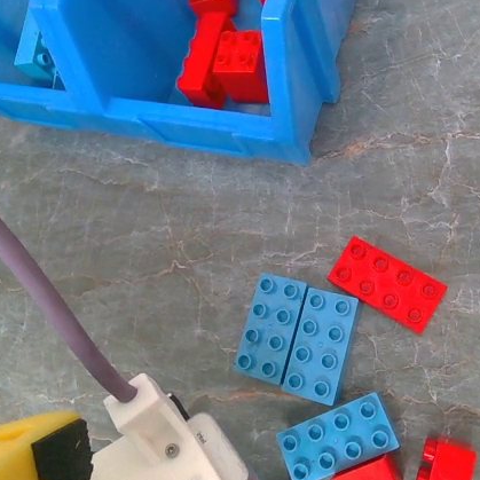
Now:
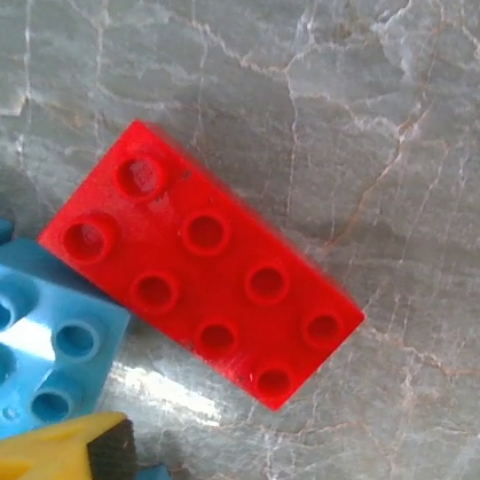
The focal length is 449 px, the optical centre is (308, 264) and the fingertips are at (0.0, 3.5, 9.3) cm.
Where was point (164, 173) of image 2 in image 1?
[363, 249]
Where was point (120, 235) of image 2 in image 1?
[352, 270]
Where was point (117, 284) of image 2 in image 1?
[352, 286]
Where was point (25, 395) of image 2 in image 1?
[326, 329]
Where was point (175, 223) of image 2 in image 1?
[369, 262]
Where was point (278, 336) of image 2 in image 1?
[413, 297]
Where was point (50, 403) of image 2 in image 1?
[335, 332]
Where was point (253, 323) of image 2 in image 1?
[402, 293]
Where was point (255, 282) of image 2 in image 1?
[399, 276]
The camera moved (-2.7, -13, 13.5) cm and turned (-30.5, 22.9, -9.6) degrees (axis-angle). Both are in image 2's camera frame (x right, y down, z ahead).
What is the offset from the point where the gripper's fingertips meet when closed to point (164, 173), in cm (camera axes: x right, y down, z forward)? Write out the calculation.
Match in image 1: (363, 249)
Lens distortion: small
With the camera's turn undone = (363, 249) rotated by (30.5, -22.9, 9.6) degrees = (195, -34)
Shift in y = -34 − 173 = -207 px
Pixels from centre = -34 − 264 = -298 px
Depth = (focal length × move down − pixels from centre × move ahead) ÷ shift = (449 × (-13) − (-298) × 13.5) ÷ (-207) = (-5837 − (-4023)) ÷ (-207) = -1814 ÷ (-207) = 8.8 cm
Right of the camera = (x − centre x) × depth ÷ focal length = (164 − 308) × 8.8 ÷ 449 = -2.8 cm
Down from the camera = (y − centre y) × depth ÷ focal length = (173 − 264) × 8.8 ÷ 449 = -1.8 cm
Offset = (right, down, depth) − fingertips = (-2.8, -1.8, 8.8) − (0.0, 3.5, 9.3) = (-2.8, -5.3, -0.5) cm
Between the fingers? no
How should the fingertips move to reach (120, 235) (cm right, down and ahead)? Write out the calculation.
Match in image 1: (352, 270)
Lens distortion: small
With the camera's turn undone = (352, 270) rotated by (30.5, -22.9, 9.6) degrees = (178, -9)
Shift in y = -9 − 235 = -244 px
Pixels from centre = -9 − 264 = -273 px
Depth = (focal length × move down − pixels from centre × move ahead) ÷ shift = (449 × (-13) − (-273) × 13.5) ÷ (-244) = (-5837 − (-3685.5)) ÷ (-244) = -2151.5 ÷ (-244) = 8.8 cm
Right of the camera = (x − centre x) × depth ÷ focal length = (120 − 308) × 8.8 ÷ 449 = -3.7 cm
Down from the camera = (y − centre y) × depth ÷ focal length = (235 − 264) × 8.8 ÷ 449 = -0.6 cm
Offset = (right, down, depth) − fingertips = (-3.7, -0.6, 8.8) − (0.0, 3.5, 9.3) = (-3.7, -4.1, -0.5) cm
Between the fingers? no
